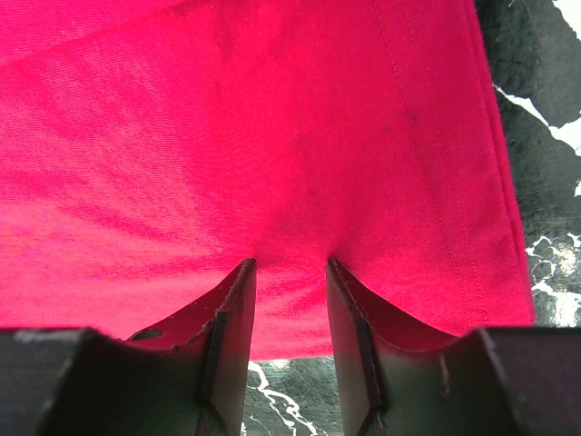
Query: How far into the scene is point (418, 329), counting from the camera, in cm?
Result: 7.7
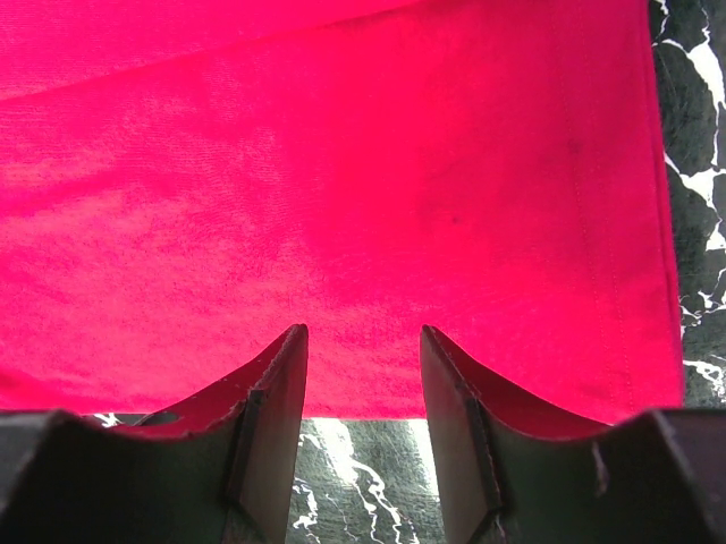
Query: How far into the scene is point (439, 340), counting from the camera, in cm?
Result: 12.6
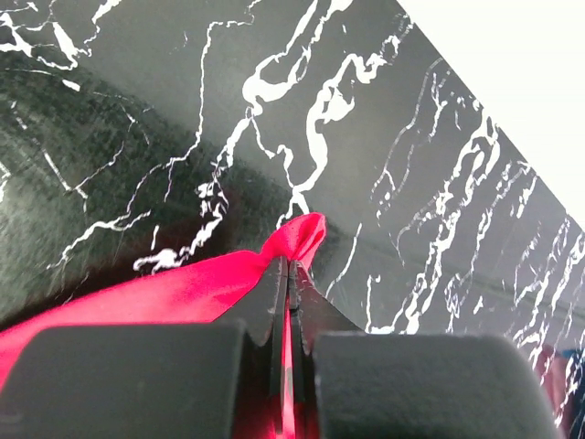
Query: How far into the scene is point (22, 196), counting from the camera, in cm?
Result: 14.6
